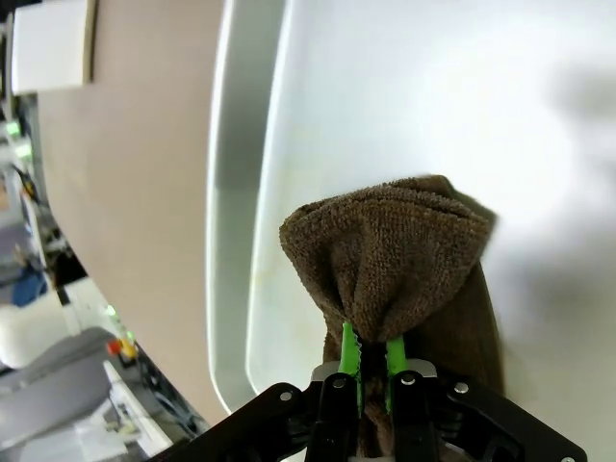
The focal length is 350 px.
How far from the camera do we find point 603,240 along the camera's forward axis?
8.9 centimetres

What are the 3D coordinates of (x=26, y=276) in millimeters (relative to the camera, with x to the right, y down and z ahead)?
(-2018, 255, 1997)

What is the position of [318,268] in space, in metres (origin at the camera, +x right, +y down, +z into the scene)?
(0.006, 0.010, 0.130)

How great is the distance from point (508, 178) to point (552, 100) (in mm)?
33

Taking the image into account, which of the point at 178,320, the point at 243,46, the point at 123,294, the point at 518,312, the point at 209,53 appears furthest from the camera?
the point at 123,294

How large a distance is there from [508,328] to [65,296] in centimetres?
83.5

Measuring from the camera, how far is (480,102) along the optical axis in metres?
0.106

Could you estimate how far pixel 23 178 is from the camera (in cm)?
172.2

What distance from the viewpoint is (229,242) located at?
203mm

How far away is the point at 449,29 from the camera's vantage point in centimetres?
10.3

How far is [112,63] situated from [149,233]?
177mm

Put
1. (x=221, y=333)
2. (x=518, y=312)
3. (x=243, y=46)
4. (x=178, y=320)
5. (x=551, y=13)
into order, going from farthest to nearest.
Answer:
(x=178, y=320)
(x=221, y=333)
(x=243, y=46)
(x=518, y=312)
(x=551, y=13)

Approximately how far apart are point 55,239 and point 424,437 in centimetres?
252.2

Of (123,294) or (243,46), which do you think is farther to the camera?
(123,294)

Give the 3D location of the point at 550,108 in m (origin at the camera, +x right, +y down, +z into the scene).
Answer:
(0.082, -0.044, 0.090)

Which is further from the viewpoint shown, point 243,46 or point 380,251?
point 243,46

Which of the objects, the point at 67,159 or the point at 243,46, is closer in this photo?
the point at 243,46

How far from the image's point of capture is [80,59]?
300mm

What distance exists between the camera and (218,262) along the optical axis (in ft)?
0.675

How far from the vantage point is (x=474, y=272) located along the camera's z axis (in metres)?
0.121

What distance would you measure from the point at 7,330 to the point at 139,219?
57.4 centimetres

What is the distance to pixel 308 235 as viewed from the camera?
129mm

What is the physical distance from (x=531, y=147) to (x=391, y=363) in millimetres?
88
